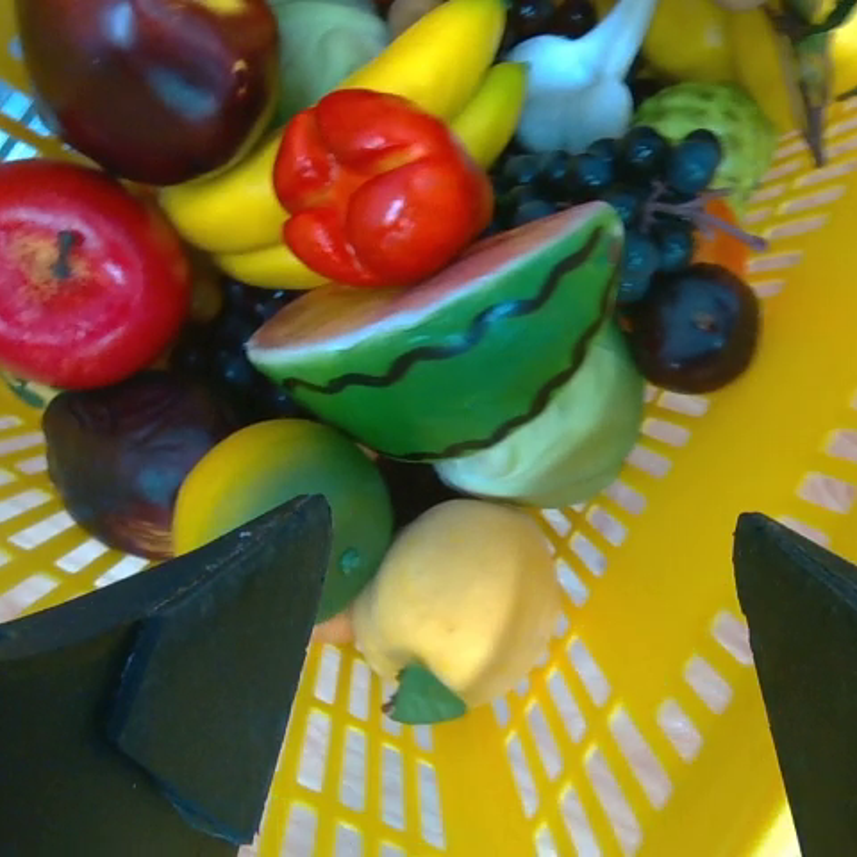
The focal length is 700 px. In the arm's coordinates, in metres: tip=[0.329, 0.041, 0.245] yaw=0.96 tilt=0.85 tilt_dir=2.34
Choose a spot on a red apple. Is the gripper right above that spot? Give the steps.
Red apple: at (70, 281)
Going straight down, the gripper lands at: (465, 468)
Offset right in the image ≈ -0.133 m
Offset up in the image ≈ 0.063 m
Image right, in the arm's axes = (cos(yaw), sin(yaw)) = (cos(0.96), sin(0.96)) = (0.574, 0.819)
Image up, in the arm's axes = (-sin(yaw), cos(yaw)) = (-0.819, 0.574)
Move = offset right × image right + offset up × image up = -0.133 × (0.574, 0.819) + 0.063 × (-0.819, 0.574) = (-0.128, -0.073) m
Target = tip + move = (0.329, 0.041) + (-0.128, -0.073) = (0.201, -0.032) m
Distance to move = √((-0.128)² + (-0.073)²) = 0.147 m
Lined up (within 0.02 m)? 0.147 ≥ 0.02, so no
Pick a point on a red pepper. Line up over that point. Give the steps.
Red pepper: at (381, 188)
Going straight down, the gripper lands at: (465, 468)
Offset right in the image ≈ -0.033 m
Offset up in the image ≈ 0.088 m
Image right, in the arm's axes = (cos(yaw), sin(yaw)) = (cos(0.96), sin(0.96)) = (0.574, 0.819)
Image up, in the arm's axes = (-sin(yaw), cos(yaw)) = (-0.819, 0.574)
Move = offset right × image right + offset up × image up = -0.033 × (0.574, 0.819) + 0.088 × (-0.819, 0.574) = (-0.091, 0.023) m
Target = tip + move = (0.329, 0.041) + (-0.091, 0.023) = (0.238, 0.064) m
Distance to move = √((-0.091)² + 0.023²) = 0.094 m
Lined up to begin with (within 0.02 m)? 0.094 ≥ 0.02, so no
